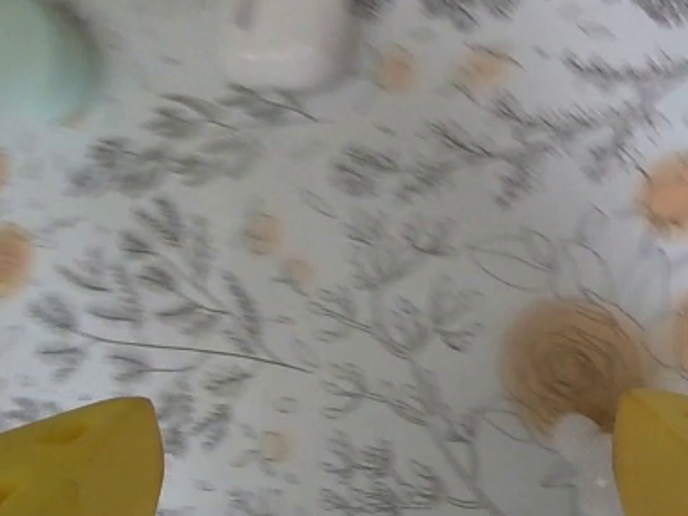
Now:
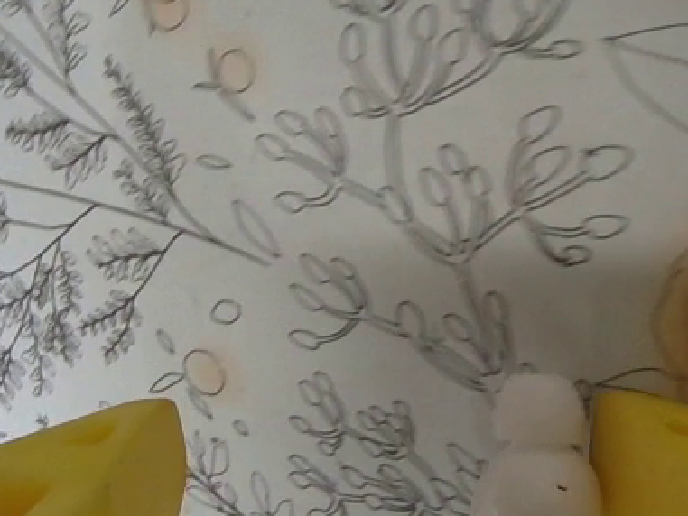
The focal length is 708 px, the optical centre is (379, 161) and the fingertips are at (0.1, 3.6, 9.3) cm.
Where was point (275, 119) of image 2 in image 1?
[317, 295]
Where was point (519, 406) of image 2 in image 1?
[444, 430]
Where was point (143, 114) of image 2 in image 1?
[244, 298]
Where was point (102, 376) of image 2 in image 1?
[202, 461]
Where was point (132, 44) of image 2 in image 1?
[242, 262]
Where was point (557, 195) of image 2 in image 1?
[453, 318]
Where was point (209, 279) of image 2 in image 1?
[276, 387]
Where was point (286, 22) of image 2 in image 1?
[324, 247]
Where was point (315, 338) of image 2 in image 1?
[336, 411]
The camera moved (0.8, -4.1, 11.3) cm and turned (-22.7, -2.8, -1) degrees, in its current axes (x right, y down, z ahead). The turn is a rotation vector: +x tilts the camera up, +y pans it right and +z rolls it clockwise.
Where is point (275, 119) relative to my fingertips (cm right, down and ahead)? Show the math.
In image 1: (317, 295)
Lens distortion: small
Corrected for the turn = (317, 295) rotated by (22.7, 2.8, 1) degrees = (352, 10)
Shift in y = 10 - 119 = -109 px
Pixels from centre = 10 - 161 = -151 px
Depth = (focal length * move down - pixels from centre * move ahead) / shift = (708 * (-4.1) - (-151) * 11.3) / (-109) = (-2902.8 - (-1706.3)) / (-109) = -1196.5 / (-109) = 11.0 cm
Right of the camera = (x - centre x) * depth / focal length = (275 - 379) * 11.0 / 708 = -1.6 cm
Down from the camera = (y - centre y) * depth / focal length = (119 - 161) * 11.0 / 708 = -0.7 cm
Offset = (right, down, depth) - fingertips = (-1.6, -0.7, 11.0) - (0.1, 3.6, 9.3) = (-1.7, -4.3, 1.7) cm
Between the fingers? no
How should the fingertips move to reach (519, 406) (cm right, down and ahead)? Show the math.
In image 1: (444, 430)
Lens distortion: small
Corrected for the turn = (444, 430) rotated by (22.7, 2.8, 1) degrees = (472, 139)
Shift in y = 139 - 406 = -267 px
Pixels from centre = 139 - 161 = -22 px
Depth = (focal length * move down - pixels from centre * move ahead) / shift = (708 * (-4.1) - (-22) * 11.3) / (-267) = (-2902.8 - (-248.6)) / (-267) = -2654.2 / (-267) = 9.9 cm
Right of the camera = (x - centre x) * depth / focal length = (519 - 379) * 9.9 / 708 = 2.0 cm
Down from the camera = (y - centre y) * depth / focal length = (406 - 161) * 9.9 / 708 = 3.4 cm
Offset = (right, down, depth) - fingertips = (2.0, 3.4, 9.9) - (0.1, 3.6, 9.3) = (1.9, -0.2, 0.6) cm
Between the fingers? maybe
